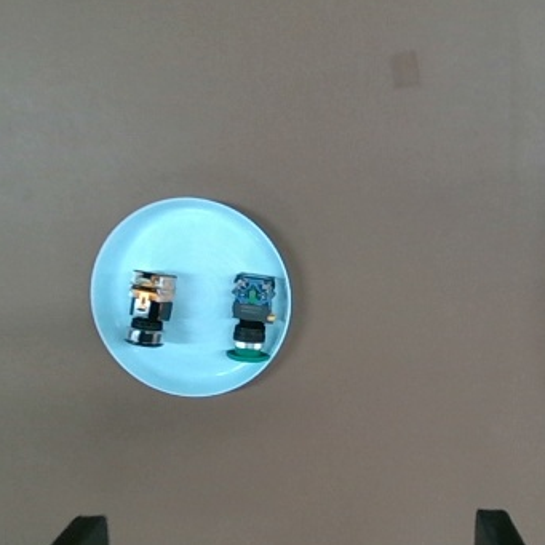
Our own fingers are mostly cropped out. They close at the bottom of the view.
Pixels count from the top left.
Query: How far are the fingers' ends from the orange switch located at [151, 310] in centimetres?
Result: 41.5 cm from the fingertips.
